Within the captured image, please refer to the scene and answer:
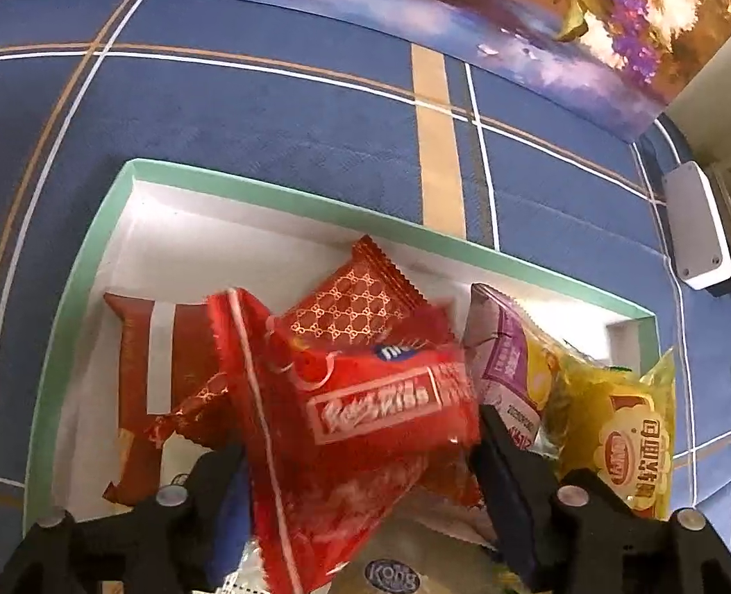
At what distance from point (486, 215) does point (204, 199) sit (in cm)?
15.4

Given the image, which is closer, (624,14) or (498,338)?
(498,338)

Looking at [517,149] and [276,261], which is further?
[517,149]

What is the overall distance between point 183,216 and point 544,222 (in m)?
0.209

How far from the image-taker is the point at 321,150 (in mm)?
209

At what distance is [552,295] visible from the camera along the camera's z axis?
8.45 inches

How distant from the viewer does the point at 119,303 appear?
0.136 metres

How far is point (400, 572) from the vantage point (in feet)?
0.391

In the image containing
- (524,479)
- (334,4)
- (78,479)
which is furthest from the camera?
(334,4)

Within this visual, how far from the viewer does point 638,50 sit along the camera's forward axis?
0.823 ft

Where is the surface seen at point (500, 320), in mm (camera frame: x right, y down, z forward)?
(56, 10, 170)

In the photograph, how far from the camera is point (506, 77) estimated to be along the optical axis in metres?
0.291

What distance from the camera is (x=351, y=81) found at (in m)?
0.233

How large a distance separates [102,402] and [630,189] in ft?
1.312

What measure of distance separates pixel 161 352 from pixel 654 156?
0.467m

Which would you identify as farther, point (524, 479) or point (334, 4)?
point (334, 4)

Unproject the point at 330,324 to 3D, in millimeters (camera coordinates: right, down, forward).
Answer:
(-13, 10, 158)

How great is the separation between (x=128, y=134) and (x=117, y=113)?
17 millimetres

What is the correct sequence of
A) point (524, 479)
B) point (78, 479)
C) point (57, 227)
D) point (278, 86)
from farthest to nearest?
point (278, 86) → point (57, 227) → point (78, 479) → point (524, 479)

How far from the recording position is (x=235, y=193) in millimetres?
160

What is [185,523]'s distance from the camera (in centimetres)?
6.6

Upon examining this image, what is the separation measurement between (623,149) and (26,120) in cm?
46.1

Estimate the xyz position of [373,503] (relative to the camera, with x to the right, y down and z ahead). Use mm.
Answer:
(2, 46, 87)
